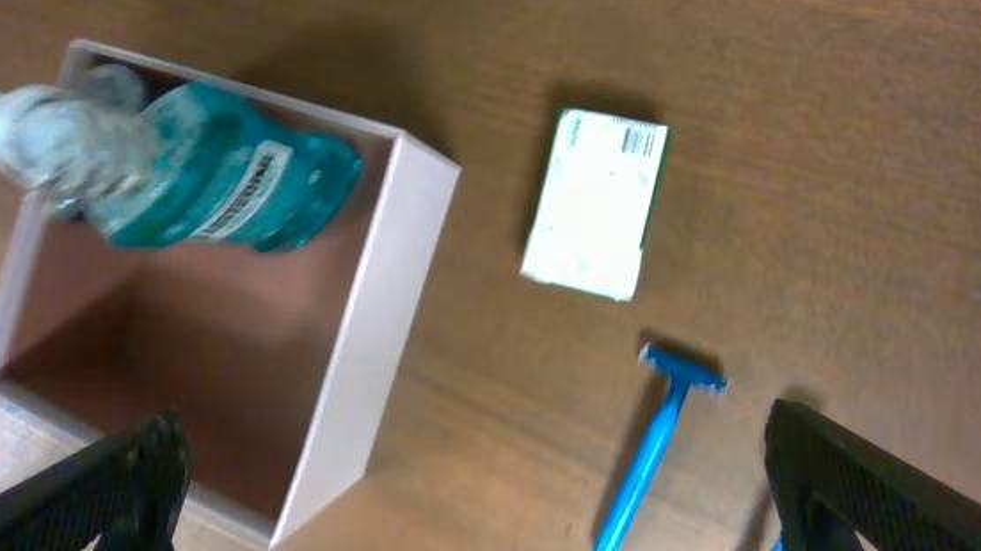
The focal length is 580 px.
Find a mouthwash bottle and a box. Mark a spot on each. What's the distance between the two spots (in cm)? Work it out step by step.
Mouthwash bottle: at (185, 171), depth: about 22.3 cm
Box: at (231, 335), depth: about 36.3 cm
Offset in the image plane: about 9.7 cm
Depth offset = 36.3 - 22.3 = 14.0 cm
Straight-line distance = sqrt(offset in the image plane^2 + depth offset^2) = sqrt(9.7^2 + 14.0^2) = 17.0 cm
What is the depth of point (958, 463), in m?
0.263
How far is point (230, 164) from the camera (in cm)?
23.6
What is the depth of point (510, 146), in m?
0.326
